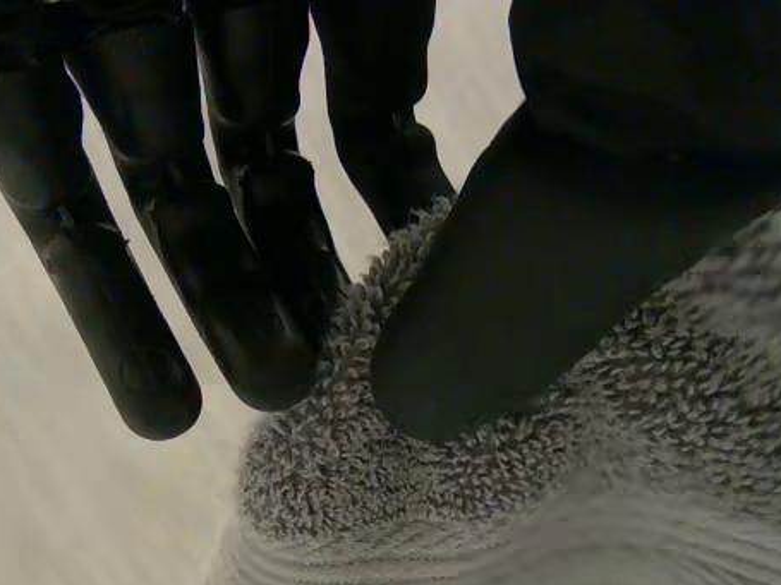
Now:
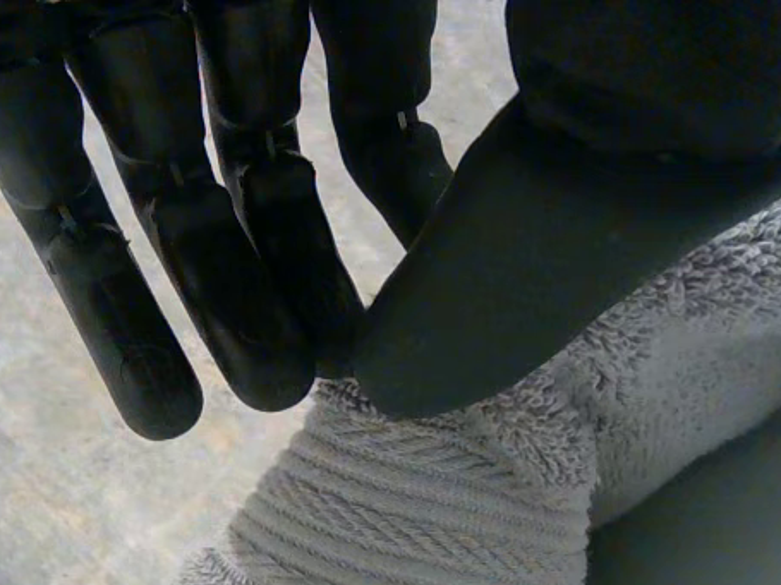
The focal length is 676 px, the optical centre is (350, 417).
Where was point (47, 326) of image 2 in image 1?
out of view
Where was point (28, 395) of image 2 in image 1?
out of view
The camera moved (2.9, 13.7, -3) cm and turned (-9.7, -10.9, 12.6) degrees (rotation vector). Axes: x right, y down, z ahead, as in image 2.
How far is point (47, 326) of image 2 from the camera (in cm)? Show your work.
Same point in image 1: out of view, so can't triangulate
Depth ≈ 60.4 cm
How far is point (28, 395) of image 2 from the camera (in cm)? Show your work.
Same point in image 1: out of view, so can't triangulate
Depth ≈ 60.6 cm
